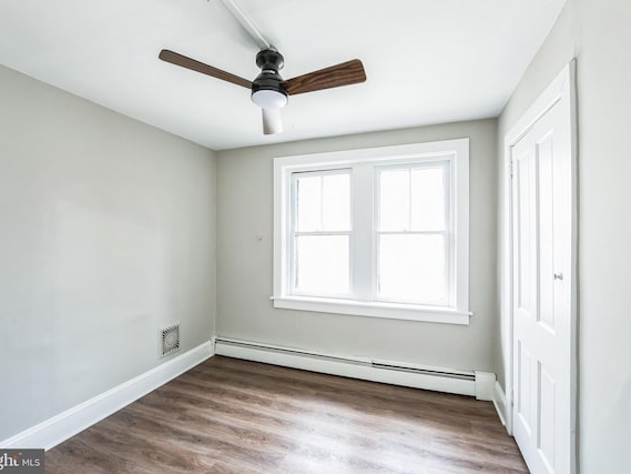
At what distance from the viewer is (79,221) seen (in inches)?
85.4

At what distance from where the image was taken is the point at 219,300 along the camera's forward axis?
348 centimetres

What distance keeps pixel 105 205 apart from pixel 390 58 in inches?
90.9

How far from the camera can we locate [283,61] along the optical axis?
5.10ft

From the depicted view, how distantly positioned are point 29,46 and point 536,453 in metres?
3.53

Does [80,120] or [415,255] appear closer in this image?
[80,120]

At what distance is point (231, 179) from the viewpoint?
3.43m

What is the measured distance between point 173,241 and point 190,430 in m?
1.66

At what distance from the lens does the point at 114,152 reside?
241 centimetres

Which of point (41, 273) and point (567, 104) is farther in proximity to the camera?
point (41, 273)

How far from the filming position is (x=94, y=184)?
2.26 m

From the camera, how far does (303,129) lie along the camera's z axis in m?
2.76

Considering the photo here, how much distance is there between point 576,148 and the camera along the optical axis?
1187 millimetres

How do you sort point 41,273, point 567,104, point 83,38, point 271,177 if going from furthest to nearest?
point 271,177 > point 41,273 > point 83,38 > point 567,104

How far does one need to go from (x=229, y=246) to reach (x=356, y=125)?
1.94 meters

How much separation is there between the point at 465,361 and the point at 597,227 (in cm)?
188

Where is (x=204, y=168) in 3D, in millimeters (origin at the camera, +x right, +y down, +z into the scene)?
(-1254, -779, 3361)

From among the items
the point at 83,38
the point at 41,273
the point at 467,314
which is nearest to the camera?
the point at 83,38

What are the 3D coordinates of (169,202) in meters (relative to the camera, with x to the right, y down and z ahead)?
(-1.42, -0.33, 2.90)

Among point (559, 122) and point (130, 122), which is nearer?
point (559, 122)

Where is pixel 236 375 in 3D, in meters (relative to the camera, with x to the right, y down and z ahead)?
(-0.78, 1.38, 2.94)

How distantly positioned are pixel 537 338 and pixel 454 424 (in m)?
1.01

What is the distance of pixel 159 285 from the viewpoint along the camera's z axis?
2807 millimetres
